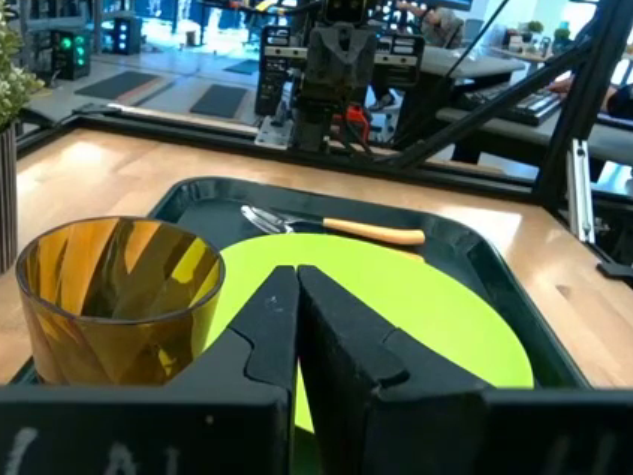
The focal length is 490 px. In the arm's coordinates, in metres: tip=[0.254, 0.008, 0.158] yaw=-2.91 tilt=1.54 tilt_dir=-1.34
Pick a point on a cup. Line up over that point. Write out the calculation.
Cup: pixel (118, 273)
Where the gripper would land: below the picture
Error right in the picture ≈ -0.071 m
Error up in the picture ≈ 0.135 m
Picture right, in the arm's axes = (cos(yaw), sin(yaw)) = (cos(-2.91), sin(-2.91)) = (-0.973, -0.230)
Picture up, in the arm's axes = (-sin(yaw), cos(yaw)) = (0.230, -0.973)
Move = error right × picture right + error up × picture up = -0.071 × (-0.973, -0.230) + 0.135 × (0.230, -0.973) = (0.100, -0.115) m
Target = tip + move = (0.254, 0.008) + (0.100, -0.115) = (0.354, -0.107) m
Length of the move = √(0.100² + (-0.115)²) = 0.152 m
Lined up before moving (within 0.02 m)? 0.152 ≥ 0.02, so no
